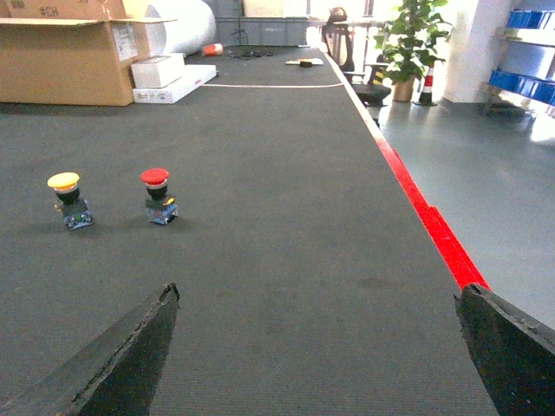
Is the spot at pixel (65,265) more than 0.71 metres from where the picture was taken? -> No
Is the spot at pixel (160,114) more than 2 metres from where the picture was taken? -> No
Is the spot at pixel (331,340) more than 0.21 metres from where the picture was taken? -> Yes
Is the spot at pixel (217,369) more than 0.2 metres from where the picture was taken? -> Yes
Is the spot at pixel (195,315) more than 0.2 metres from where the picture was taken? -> Yes
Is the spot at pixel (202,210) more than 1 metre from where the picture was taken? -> No
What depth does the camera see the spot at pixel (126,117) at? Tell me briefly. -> Roughly 1.042 metres.
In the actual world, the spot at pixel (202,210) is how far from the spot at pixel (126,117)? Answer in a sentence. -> It comes to 0.644 metres.
